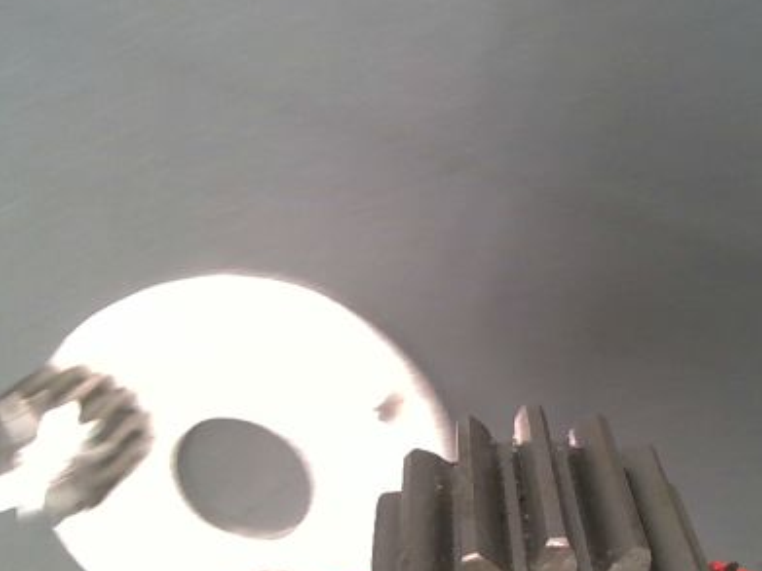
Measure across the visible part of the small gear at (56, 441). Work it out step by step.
Actual size ≈ 4.1 cm
Opposite edges: (17, 385), (98, 502)
Apparent size = sqrt((98 - 17)^2 + (502 - 385)^2) = 142 px
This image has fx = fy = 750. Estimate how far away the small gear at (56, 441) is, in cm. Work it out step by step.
Depth = focal length * actual size / apparent size = 750 * 4.1 / 142 = 21.7 cm
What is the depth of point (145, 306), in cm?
22.1
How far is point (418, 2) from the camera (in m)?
0.196
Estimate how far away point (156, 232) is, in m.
0.217
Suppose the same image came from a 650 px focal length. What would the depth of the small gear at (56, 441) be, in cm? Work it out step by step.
Depth = focal length * actual size / apparent size = 650 * 4.1 / 142 = 18.8 cm
